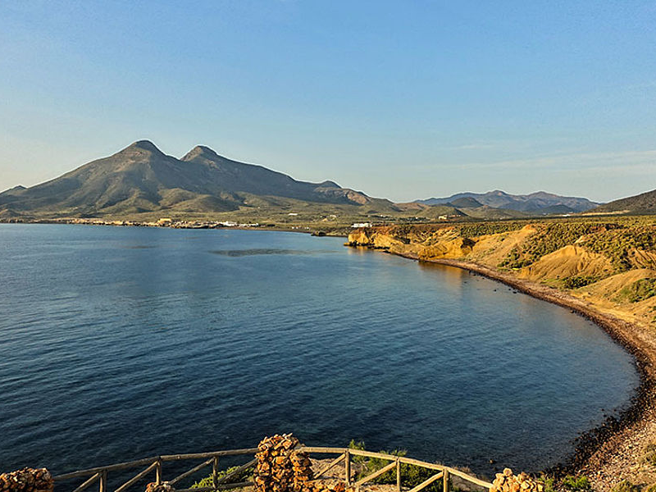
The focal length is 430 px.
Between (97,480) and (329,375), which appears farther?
(329,375)

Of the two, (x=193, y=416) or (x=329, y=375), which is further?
(x=329, y=375)

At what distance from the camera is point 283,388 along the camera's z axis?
1467 inches

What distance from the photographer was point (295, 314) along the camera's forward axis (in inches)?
2579

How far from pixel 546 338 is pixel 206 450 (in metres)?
44.3

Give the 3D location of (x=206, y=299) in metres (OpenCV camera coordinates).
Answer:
(-21.39, 9.54, 76.01)

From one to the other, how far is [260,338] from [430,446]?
2866 cm

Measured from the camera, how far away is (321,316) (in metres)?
64.2

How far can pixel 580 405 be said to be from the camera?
3443 cm

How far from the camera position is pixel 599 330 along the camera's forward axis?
5690 cm

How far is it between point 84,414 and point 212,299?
44273 millimetres

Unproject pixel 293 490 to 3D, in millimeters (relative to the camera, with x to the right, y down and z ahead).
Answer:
(-1196, 8526, 14851)

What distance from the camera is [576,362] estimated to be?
4482 cm

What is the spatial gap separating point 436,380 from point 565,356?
18.0m

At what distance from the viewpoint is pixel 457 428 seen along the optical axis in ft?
101

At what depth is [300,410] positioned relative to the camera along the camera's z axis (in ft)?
109

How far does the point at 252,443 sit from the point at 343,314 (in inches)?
1513

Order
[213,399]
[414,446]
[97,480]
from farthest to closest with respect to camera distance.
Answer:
[213,399] > [414,446] > [97,480]

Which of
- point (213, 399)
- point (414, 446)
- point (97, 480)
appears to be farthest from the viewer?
point (213, 399)

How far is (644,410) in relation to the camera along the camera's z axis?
105ft

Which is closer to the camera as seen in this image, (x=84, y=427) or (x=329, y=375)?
(x=84, y=427)

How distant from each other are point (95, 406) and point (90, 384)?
185 inches

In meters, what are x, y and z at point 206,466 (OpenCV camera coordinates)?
(-7.23, 13.21, 25.70)
